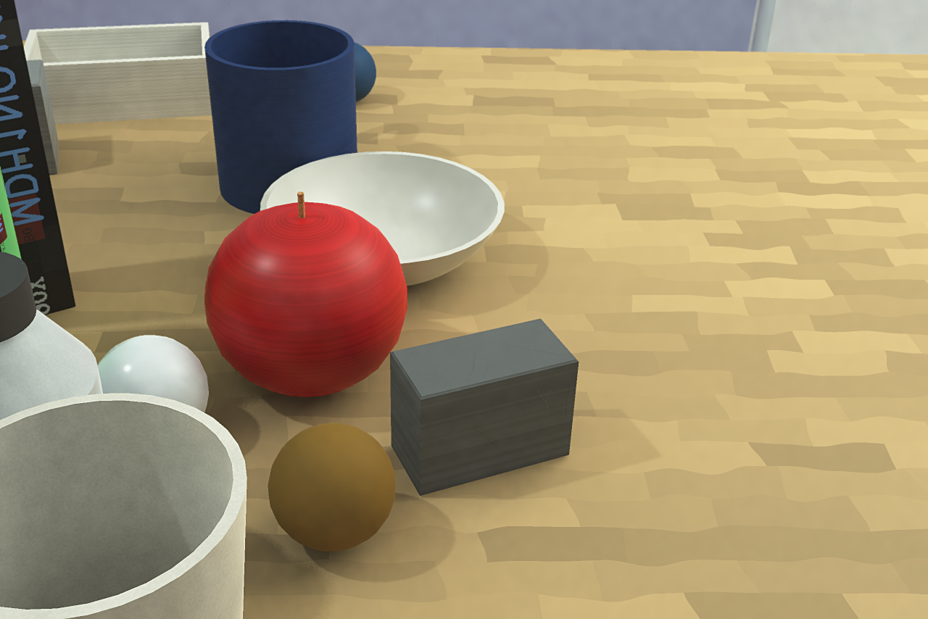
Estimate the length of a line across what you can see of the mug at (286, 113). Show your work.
Actual size ~ 7.4 cm
Edges: (212, 122), (355, 106)
Apparent size = sqrt((355 - 212)**2 + (122 - 106)**2) = 144 px
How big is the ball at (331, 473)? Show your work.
Actual size ~ 4.1 cm
Edges: (331, 423), (331, 551)
Apparent size = 551 - 423 = 128 px
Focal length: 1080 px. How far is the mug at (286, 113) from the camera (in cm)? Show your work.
Distance from the camera = focal length * actual size / apparent size = 1080 * 7.4 / 144 = 55.5 cm
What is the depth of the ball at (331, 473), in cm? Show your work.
Distance from the camera = focal length * actual size / apparent size = 1080 * 4.1 / 128 = 34.6 cm
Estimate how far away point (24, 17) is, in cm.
318.2
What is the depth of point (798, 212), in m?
0.590
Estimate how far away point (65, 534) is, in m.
0.278
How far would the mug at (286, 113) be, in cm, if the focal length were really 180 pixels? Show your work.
Distance from the camera = focal length * actual size / apparent size = 180 * 7.4 / 144 = 9.2 cm
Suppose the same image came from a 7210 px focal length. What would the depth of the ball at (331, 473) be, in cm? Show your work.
Distance from the camera = focal length * actual size / apparent size = 7210 * 4.1 / 128 = 230.9 cm
